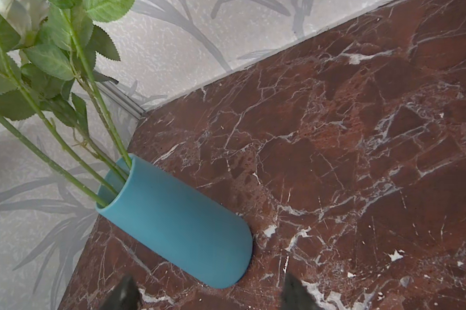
After a quarter turn clockwise, is the stem at pixel (14, 76) below or above the blue vase at pixel (163, 211)?
above
If a robot mixed up left and right and fetched what it thought was the left one of the blue vase at pixel (163, 211) and the stem at pixel (14, 76) in this image, which would it bring, the blue vase at pixel (163, 211) or the stem at pixel (14, 76)?
the blue vase
